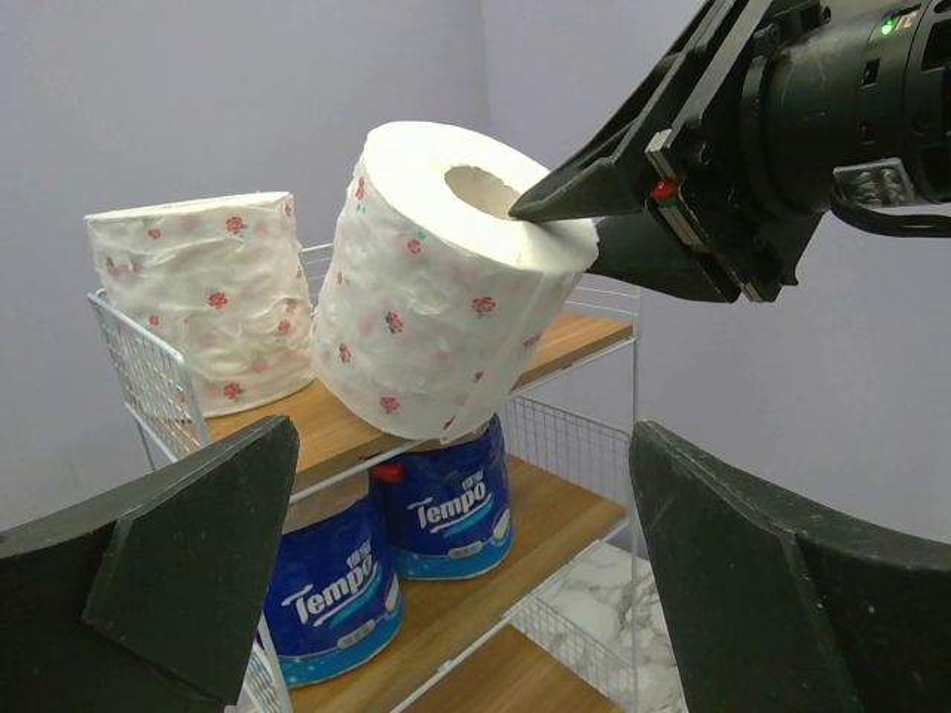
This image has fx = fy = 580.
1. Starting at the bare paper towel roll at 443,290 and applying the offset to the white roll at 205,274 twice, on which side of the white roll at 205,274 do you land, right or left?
left
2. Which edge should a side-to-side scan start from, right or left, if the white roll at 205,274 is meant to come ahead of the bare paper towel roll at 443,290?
left
